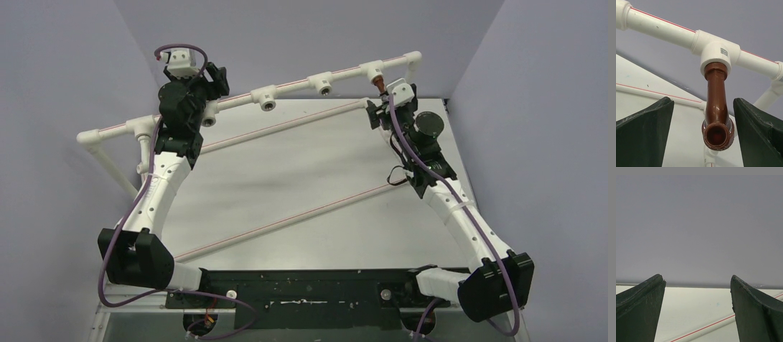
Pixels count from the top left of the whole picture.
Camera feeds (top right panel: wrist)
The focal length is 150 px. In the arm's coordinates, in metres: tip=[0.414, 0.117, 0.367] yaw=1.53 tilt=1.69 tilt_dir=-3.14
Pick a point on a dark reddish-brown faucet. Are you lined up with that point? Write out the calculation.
Dark reddish-brown faucet: at (716, 101)
Spot straight below the gripper: (703, 101)
Offset right in the image ~ 0.010 m
Offset up in the image ~ -0.005 m
Image right, in the arm's axes = (cos(yaw), sin(yaw)) = (cos(1.53), sin(1.53)) = (0.041, 0.999)
Image up, in the arm's axes = (-sin(yaw), cos(yaw)) = (-0.999, 0.041)
Move = offset right * image right + offset up * image up = 0.010 * (0.041, 0.999) + (-0.005) * (-0.999, 0.041) = (0.005, 0.010) m
Goal = tip + move = (0.414, 0.117) + (0.005, 0.010) = (0.419, 0.127) m
Length of the move = sqrt(0.005**2 + 0.010**2) = 0.011 m
Lined up (within 0.02 m)? 0.011 < 0.02, so yes
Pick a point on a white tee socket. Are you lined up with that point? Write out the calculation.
White tee socket: at (720, 55)
Spot straight below the gripper: (703, 101)
Offset right in the image ~ 0.010 m
Offset up in the image ~ 0.049 m
Image right, in the arm's axes = (cos(yaw), sin(yaw)) = (cos(1.53), sin(1.53)) = (0.041, 0.999)
Image up, in the arm's axes = (-sin(yaw), cos(yaw)) = (-0.999, 0.041)
Move = offset right * image right + offset up * image up = 0.010 * (0.041, 0.999) + 0.049 * (-0.999, 0.041) = (-0.049, 0.012) m
Goal = tip + move = (0.414, 0.117) + (-0.049, 0.012) = (0.365, 0.129) m
Length of the move = sqrt((-0.049)**2 + 0.012**2) = 0.050 m
Lined up (within 0.02 m)? 0.050 >= 0.02, so no
